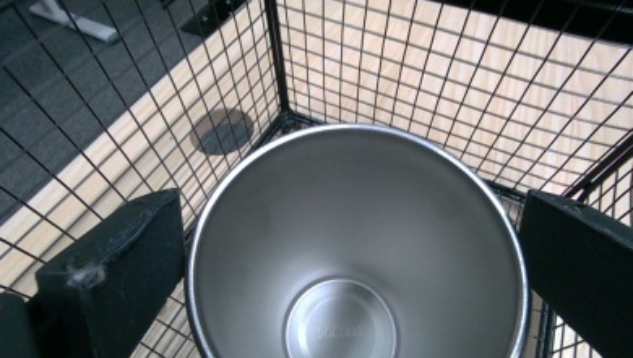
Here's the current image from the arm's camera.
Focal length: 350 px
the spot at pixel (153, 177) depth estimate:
256 mm
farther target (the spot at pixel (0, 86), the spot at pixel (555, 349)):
the spot at pixel (0, 86)
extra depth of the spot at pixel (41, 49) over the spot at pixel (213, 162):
1196 mm
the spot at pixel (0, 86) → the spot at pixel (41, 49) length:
236 mm
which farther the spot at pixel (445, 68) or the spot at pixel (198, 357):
the spot at pixel (445, 68)
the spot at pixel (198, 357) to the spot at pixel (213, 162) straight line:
130 mm
